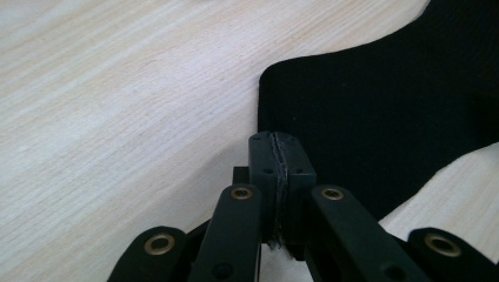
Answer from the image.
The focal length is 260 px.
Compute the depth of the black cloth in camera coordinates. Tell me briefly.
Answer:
0.134m from the camera.
